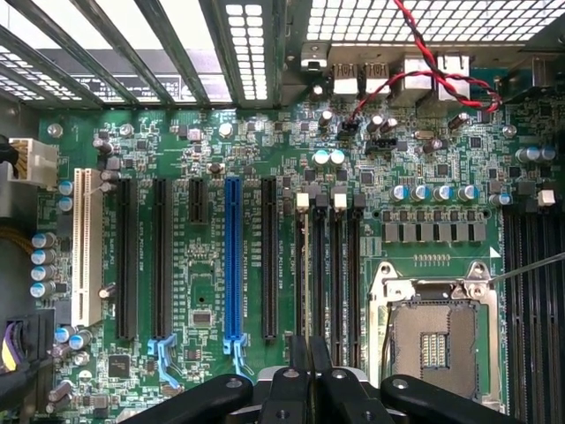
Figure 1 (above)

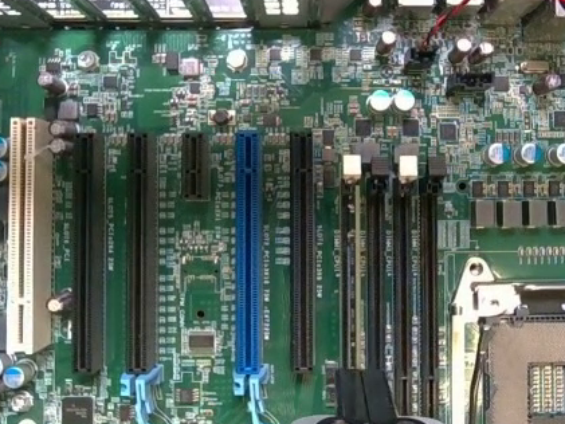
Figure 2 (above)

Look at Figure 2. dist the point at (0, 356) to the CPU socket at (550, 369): 212 millimetres
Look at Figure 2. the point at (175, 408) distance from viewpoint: 211 millimetres
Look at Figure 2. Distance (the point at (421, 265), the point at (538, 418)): 76 millimetres
